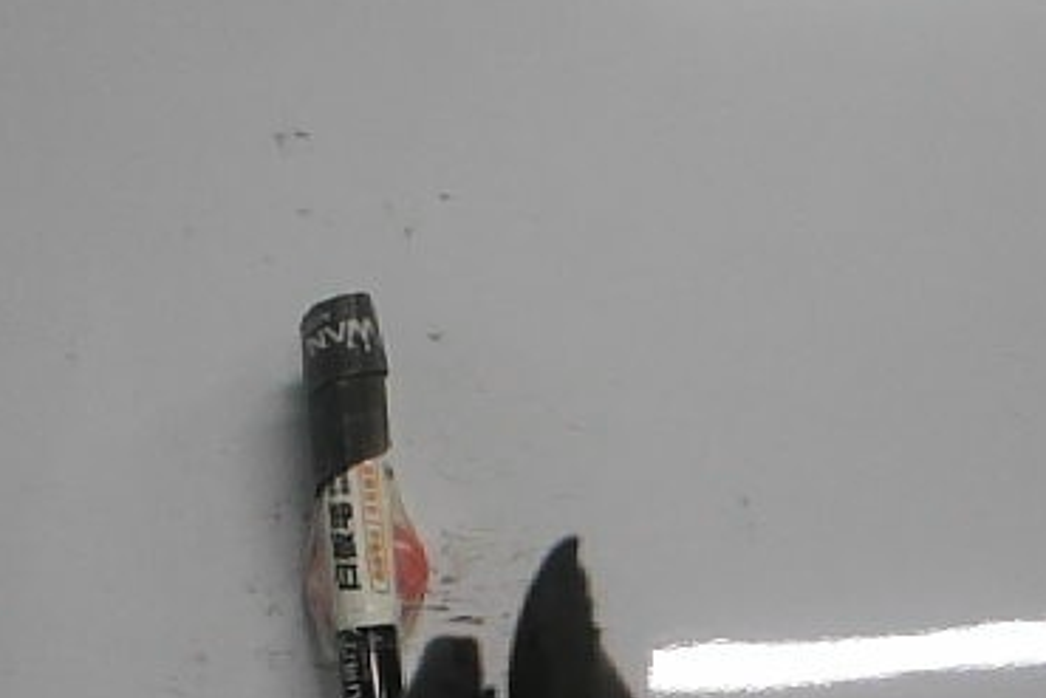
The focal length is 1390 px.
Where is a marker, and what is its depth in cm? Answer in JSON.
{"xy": [368, 566], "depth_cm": 32.1}
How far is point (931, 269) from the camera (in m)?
0.360
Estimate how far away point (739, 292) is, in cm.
36.1
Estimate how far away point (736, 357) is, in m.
0.357
